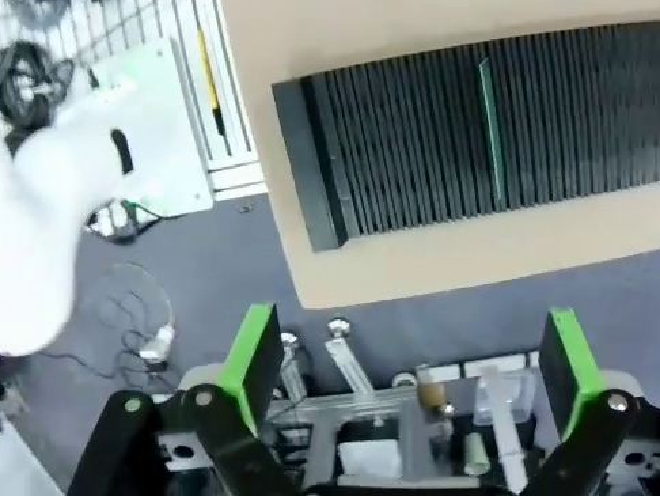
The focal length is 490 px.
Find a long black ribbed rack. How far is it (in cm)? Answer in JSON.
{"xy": [486, 128], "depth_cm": 48.1}
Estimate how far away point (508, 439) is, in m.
1.28
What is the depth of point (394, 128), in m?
0.48
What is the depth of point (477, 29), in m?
0.47
